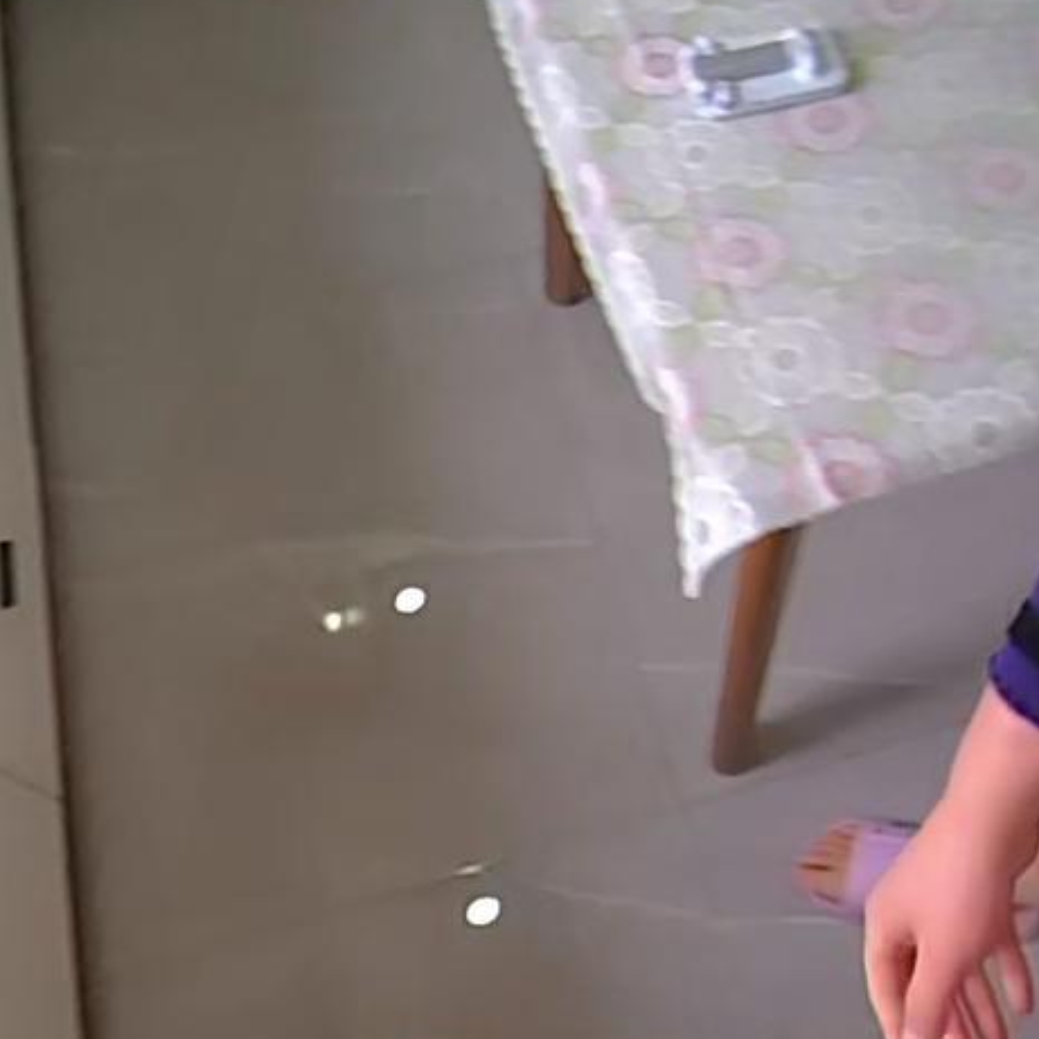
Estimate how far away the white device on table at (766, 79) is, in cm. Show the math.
Endpoints: (682, 83), (851, 64)
Physical size ~ 12.2 cm
Size in pixels = sqrt((851 - 682)**2 + (83 - 64)**2) = 170 px
Focal length ~ 1290 px
Depth = focal length * physical size / size in pixels = 1290 * 12.2 / 170 = 92.6 cm
